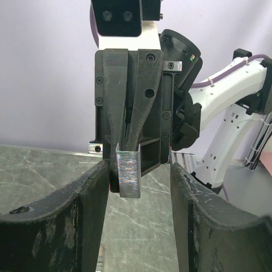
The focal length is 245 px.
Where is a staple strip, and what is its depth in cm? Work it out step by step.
Position in the image: (128, 173)
Edge pixels: (127, 151), (129, 197)
Span in the image = sqrt((129 - 127)**2 + (197 - 151)**2) = 46 px
Real span ~ 2.8 cm
Depth = focal length * real span / span in the image = 245 * 2.8 / 46 = 14.9 cm
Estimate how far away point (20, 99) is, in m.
0.79
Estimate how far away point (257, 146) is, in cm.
86.4
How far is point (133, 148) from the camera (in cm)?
16.0
